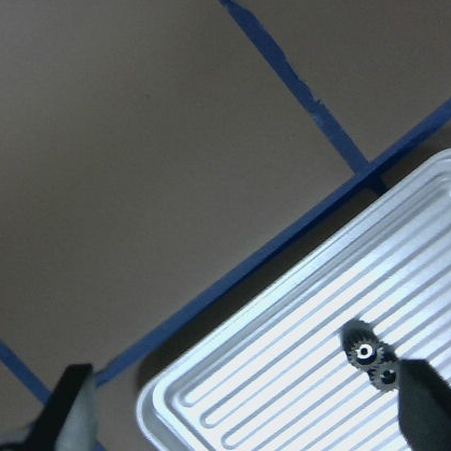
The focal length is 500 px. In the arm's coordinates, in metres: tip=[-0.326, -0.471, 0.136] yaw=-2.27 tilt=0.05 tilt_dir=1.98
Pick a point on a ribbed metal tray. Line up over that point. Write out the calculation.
Ribbed metal tray: at (442, 265)
Spot straight below the gripper: (232, 257)
Gap right in the picture ≈ 0.124 m
Gap up in the picture ≈ -0.005 m
Picture right, in the arm's axes = (cos(yaw), sin(yaw)) = (cos(-2.27), sin(-2.27)) = (-0.644, -0.765)
Picture up, in the arm's axes = (-sin(yaw), cos(yaw)) = (0.765, -0.644)
Move = gap right * picture right + gap up * picture up = 0.124 * (-0.644, -0.765) + (-0.005) * (0.765, -0.644) = (-0.084, -0.092) m
New position = tip + move = (-0.326, -0.471) + (-0.084, -0.092) = (-0.410, -0.563) m
Length of the move = sqrt((-0.084)^2 + (-0.092)^2) = 0.125 m
Already lined up (within 0.02 m)? 0.125 >= 0.02, so no
